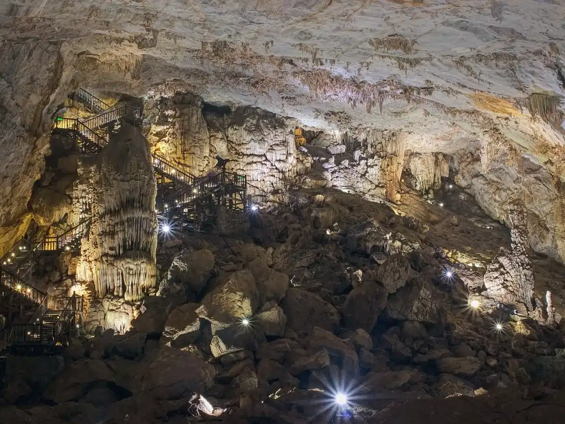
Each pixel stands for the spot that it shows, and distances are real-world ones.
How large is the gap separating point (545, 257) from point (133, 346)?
1841cm

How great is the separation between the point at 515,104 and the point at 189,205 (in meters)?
10.6

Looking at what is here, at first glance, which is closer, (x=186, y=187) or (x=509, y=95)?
(x=509, y=95)

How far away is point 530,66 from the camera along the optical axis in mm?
13272

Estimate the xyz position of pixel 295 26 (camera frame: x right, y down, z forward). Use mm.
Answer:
(280, -3971, 12960)

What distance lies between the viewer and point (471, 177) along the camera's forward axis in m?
28.7

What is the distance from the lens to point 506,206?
87.2ft

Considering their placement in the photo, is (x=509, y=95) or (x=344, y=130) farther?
(x=344, y=130)

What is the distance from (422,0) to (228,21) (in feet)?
14.5

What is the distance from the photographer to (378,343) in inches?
638

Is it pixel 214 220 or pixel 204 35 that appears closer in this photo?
pixel 204 35

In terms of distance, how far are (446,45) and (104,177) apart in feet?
31.5

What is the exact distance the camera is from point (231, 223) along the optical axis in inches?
807

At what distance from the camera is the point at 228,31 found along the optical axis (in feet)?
46.2

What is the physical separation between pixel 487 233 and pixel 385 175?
507cm

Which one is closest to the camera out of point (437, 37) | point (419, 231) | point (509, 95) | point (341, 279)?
point (437, 37)

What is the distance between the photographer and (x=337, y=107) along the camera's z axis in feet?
79.5

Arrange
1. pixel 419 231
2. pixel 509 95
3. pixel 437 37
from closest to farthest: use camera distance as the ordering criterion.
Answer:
pixel 437 37 → pixel 509 95 → pixel 419 231

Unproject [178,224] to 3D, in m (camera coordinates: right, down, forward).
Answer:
(-3.39, 0.42, 19.77)

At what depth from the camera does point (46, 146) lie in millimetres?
19676

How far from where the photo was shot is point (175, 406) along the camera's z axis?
1192 cm

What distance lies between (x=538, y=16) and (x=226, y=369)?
9.61 m

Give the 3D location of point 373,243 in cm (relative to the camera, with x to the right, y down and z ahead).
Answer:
(314, 108, 2091)
